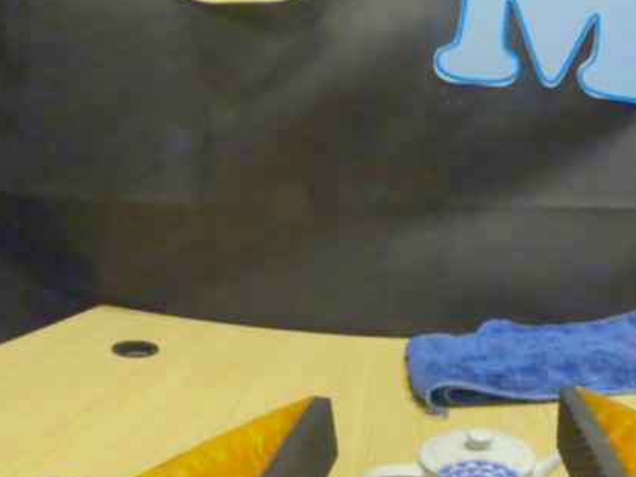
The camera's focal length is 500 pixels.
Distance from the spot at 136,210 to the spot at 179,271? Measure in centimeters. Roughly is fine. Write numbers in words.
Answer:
eleven centimetres
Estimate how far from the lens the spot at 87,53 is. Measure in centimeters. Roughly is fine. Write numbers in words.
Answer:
sixty-two centimetres
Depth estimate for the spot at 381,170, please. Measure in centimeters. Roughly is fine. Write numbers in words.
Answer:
sixty-three centimetres
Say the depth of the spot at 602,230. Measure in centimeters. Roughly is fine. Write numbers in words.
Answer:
sixty-one centimetres
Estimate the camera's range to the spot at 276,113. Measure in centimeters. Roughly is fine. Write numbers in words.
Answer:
sixty-two centimetres
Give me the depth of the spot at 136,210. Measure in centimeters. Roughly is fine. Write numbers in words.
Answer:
sixty-six centimetres
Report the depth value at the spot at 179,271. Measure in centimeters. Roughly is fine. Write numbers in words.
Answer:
sixty-eight centimetres
